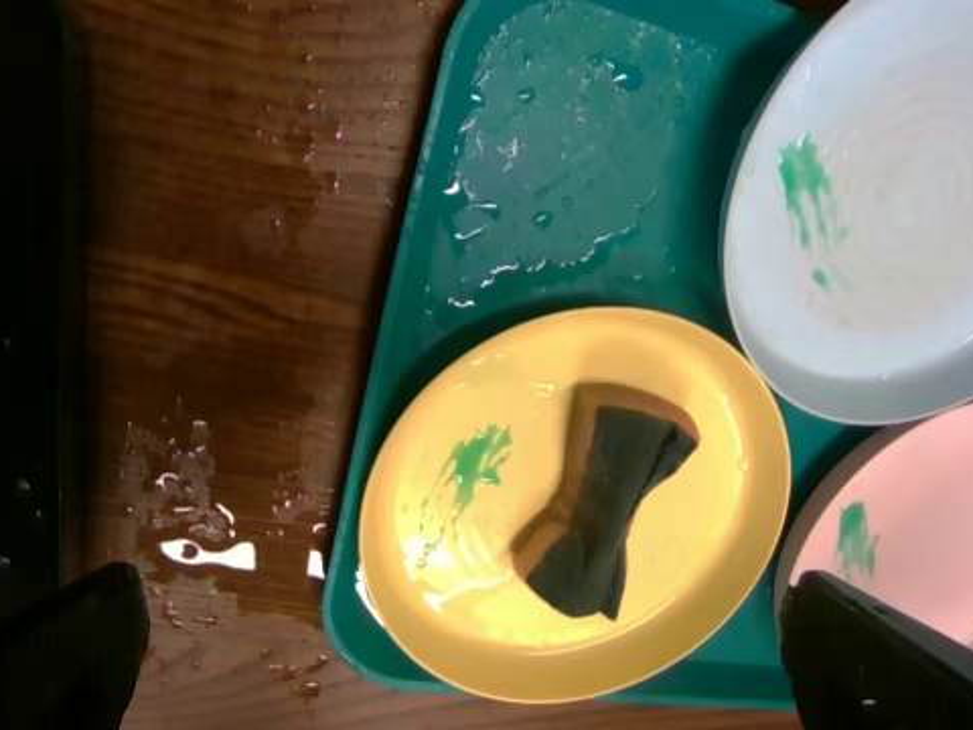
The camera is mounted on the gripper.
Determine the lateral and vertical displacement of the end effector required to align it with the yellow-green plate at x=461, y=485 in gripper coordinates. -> It's 0.1 in to the left and 3.7 in down.
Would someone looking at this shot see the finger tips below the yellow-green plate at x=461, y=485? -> Yep.
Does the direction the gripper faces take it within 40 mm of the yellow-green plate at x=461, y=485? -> nope
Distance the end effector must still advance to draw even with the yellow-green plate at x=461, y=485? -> It's 6.2 in.
